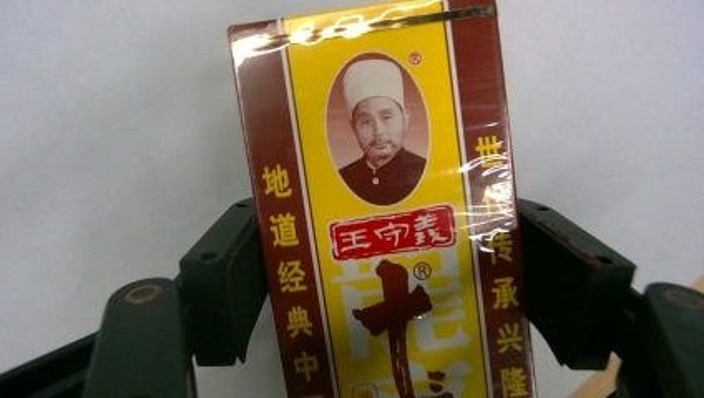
> Is distance camera to the yellow box at [382, 206] smaller than 9cm? Reply YES or NO.
YES
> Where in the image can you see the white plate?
not visible
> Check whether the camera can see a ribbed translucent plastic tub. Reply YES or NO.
NO
